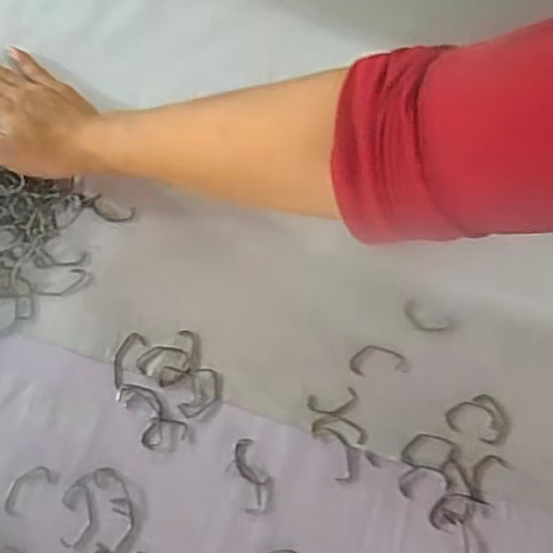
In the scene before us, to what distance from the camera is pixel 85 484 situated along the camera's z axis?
418mm

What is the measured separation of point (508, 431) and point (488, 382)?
34 millimetres

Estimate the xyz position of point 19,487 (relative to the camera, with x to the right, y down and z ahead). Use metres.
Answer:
(-0.171, 0.140, 0.412)

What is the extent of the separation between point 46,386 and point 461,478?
0.28 meters

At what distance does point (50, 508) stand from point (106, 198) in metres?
0.22

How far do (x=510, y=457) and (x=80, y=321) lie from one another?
0.994 feet

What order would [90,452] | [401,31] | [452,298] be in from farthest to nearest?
[401,31], [452,298], [90,452]

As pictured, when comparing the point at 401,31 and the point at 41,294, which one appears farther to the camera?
the point at 401,31

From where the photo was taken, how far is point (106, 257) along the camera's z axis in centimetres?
47.0

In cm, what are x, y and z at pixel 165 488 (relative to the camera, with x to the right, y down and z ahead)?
(-7.4, 14.0, 42.4)

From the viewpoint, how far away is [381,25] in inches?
21.86

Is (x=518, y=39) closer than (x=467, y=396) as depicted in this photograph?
Yes

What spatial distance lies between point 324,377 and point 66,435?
18.0 centimetres

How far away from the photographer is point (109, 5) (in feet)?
1.78

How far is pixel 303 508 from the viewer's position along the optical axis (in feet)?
1.41

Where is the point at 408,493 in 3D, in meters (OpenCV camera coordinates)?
(0.083, 0.141, 0.439)

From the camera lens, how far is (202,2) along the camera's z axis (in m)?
0.55

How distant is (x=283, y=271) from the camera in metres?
0.48

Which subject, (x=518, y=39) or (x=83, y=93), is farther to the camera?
(x=83, y=93)

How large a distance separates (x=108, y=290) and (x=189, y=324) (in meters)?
0.06

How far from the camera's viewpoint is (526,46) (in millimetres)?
269

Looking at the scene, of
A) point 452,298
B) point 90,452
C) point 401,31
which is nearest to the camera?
point 90,452

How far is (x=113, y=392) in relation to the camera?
1.443 ft
